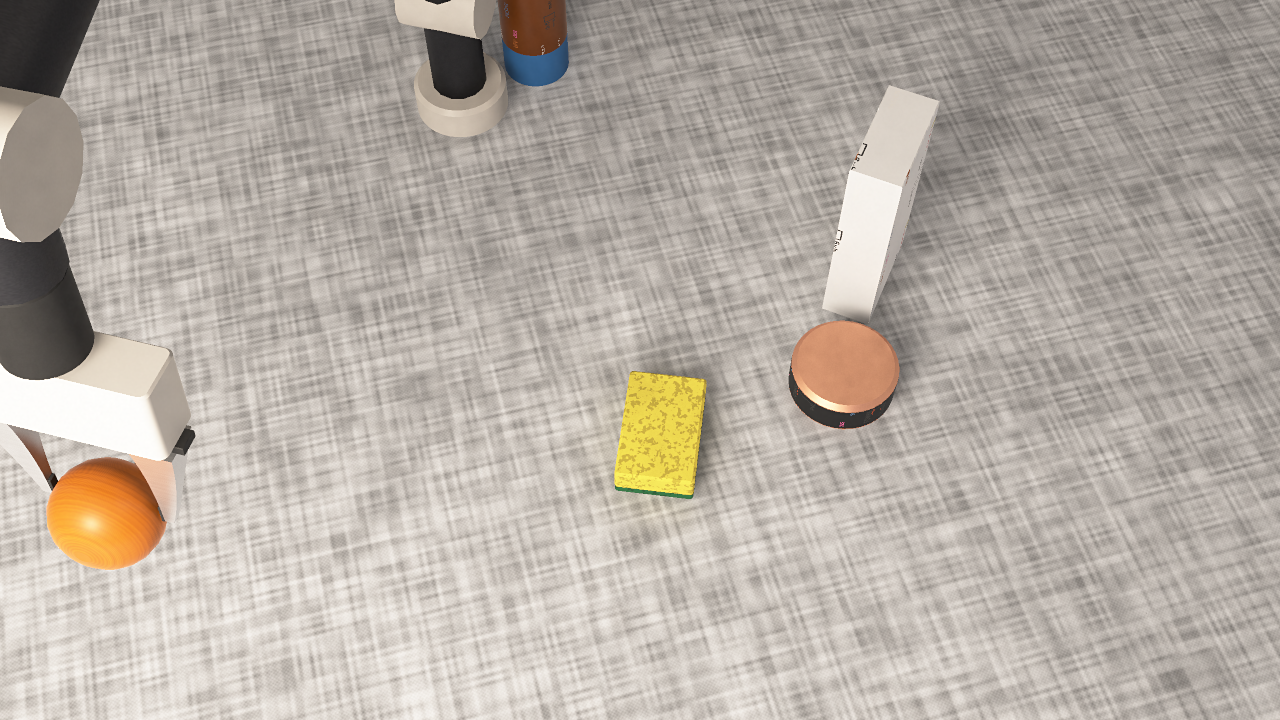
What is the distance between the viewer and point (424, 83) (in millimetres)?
1286

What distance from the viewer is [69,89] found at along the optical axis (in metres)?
1.327

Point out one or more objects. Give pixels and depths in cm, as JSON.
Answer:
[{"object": "sponge", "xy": [660, 435], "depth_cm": 110.6}, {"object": "can", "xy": [843, 374], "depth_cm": 112.7}]

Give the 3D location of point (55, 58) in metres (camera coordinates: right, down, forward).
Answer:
(-0.250, -0.129, 0.616)

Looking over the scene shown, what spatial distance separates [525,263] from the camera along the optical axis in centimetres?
122.5

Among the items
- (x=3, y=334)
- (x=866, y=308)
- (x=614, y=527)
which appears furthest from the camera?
(x=866, y=308)

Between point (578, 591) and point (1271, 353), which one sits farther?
point (1271, 353)

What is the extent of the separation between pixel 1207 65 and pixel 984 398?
0.441 m

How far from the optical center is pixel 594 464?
3.688ft

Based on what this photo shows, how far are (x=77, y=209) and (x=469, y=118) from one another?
0.349 m

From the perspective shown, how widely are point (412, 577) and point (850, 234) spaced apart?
1.383 ft

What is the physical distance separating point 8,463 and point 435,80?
0.475 m

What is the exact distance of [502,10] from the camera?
1.267 m

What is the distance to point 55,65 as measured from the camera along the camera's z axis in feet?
2.024

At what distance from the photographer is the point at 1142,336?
1.188 m

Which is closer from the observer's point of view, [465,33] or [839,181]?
[465,33]

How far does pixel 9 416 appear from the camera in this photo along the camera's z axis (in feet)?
2.408

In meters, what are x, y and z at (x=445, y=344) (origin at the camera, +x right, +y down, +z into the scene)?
(-0.160, -0.013, 1.182)
